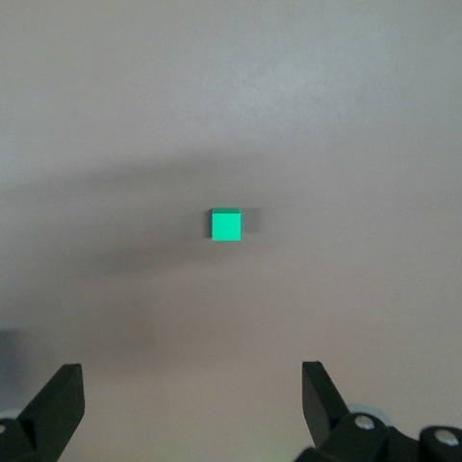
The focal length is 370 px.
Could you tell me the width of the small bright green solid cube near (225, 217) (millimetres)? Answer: Somewhere near 36 mm.
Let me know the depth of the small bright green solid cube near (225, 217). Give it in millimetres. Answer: Looks like 463 mm.
